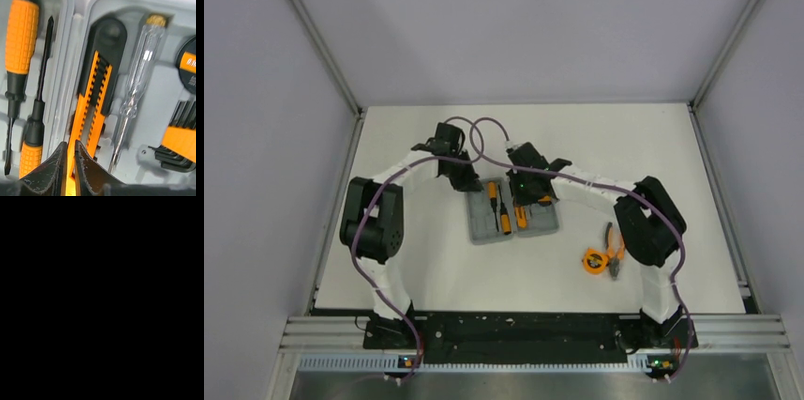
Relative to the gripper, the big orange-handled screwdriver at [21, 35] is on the left.
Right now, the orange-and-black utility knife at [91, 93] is 4.3cm from the gripper tips.
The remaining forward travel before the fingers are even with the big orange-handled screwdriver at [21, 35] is 5.7cm.
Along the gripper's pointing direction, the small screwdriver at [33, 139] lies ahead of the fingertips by 1.4cm.
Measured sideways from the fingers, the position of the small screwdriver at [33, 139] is 3.4cm to the left.
